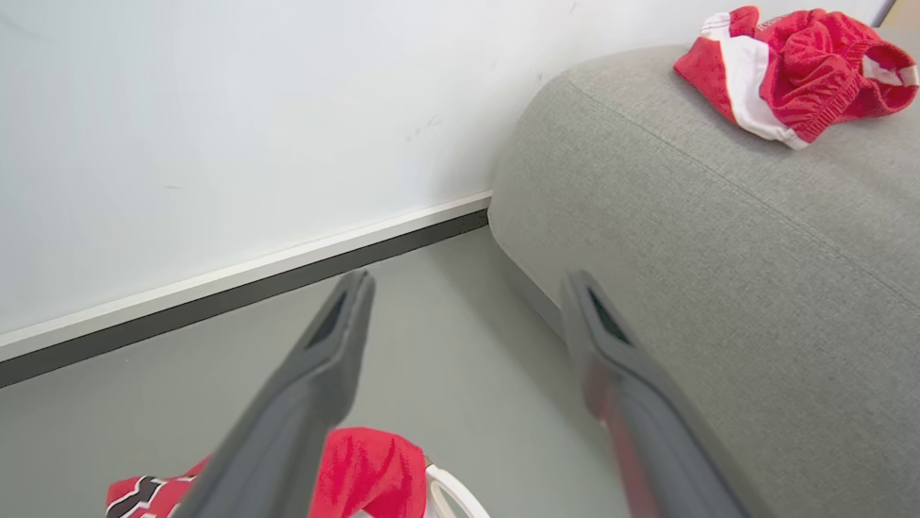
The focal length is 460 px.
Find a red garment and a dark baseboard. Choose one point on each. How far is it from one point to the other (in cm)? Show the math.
Red garment: pixel (796, 74), depth ~ 36.4 cm
Dark baseboard: pixel (293, 279), depth ~ 62.5 cm
Offset in the image plane ~ 53.1 cm
Depth offset = 62.5 - 36.4 = 26.1 cm
Total distance = sqrt(offset in the image plane**2 + depth offset**2) = sqrt(53.1**2 + 26.1**2) = 59.2 cm
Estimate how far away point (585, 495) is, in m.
0.48
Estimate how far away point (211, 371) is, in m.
0.53
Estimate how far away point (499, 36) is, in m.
0.57
